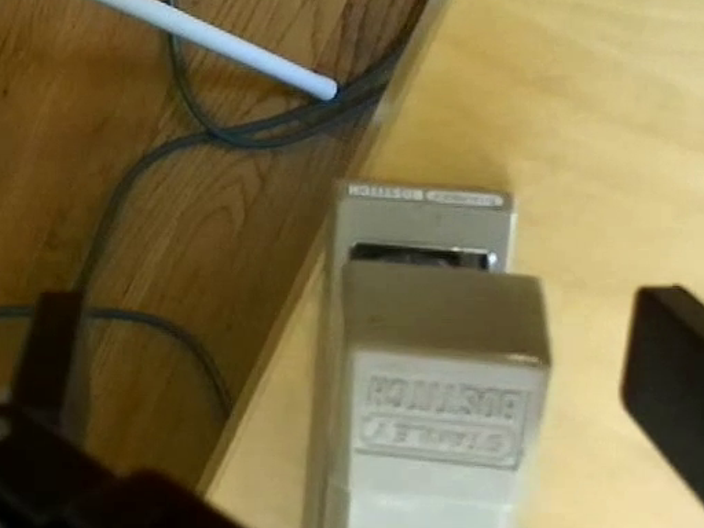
| depth order the grey stapler located at (x=442, y=400) vs the point at (x=586, y=433) - farther | the point at (x=586, y=433) |
| the point at (x=547, y=509) z distance from camera | 9.2 inches |
| the point at (x=257, y=230) or the point at (x=286, y=523) nearer camera | the point at (x=286, y=523) |
